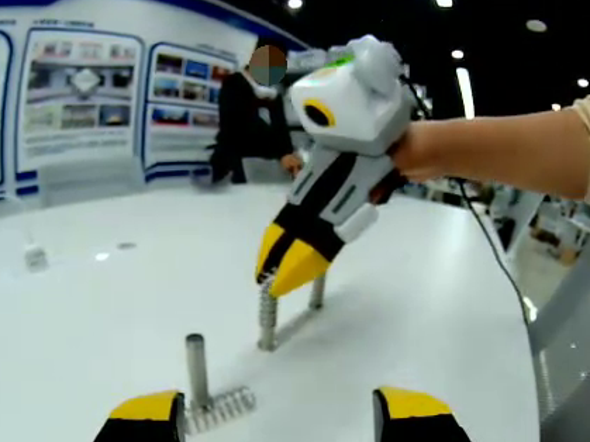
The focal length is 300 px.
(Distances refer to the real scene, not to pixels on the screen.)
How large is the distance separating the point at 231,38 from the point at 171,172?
1.451m

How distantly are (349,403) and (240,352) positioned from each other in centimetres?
10.2

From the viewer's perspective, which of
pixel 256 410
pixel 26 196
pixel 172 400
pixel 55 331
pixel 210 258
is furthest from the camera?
pixel 26 196

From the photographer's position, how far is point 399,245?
61.8 cm

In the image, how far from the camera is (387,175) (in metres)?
0.208

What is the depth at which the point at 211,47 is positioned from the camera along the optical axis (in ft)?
7.643

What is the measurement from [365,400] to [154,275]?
0.301 m

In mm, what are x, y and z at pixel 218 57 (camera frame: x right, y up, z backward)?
(-671, 1552, -2428)

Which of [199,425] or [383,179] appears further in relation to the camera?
[383,179]

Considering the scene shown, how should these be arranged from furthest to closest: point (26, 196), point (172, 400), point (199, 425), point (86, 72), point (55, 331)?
point (86, 72)
point (26, 196)
point (55, 331)
point (199, 425)
point (172, 400)

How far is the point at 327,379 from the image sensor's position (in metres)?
0.208

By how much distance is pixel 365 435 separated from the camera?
0.153 meters

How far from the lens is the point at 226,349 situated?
232mm

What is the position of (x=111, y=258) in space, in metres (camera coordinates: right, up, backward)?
(-0.281, -0.052, -0.396)

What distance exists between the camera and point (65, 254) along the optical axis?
388mm

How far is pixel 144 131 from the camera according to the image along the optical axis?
6.667ft

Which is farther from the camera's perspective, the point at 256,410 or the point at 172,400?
the point at 256,410

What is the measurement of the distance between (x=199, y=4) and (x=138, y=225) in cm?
252.5

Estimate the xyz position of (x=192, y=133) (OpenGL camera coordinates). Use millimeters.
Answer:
(-868, 777, -2395)

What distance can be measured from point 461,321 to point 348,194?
0.232 metres

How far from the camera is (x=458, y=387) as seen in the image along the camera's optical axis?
0.196 m

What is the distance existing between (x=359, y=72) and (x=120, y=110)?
2.230 metres

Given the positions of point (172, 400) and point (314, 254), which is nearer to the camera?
point (172, 400)
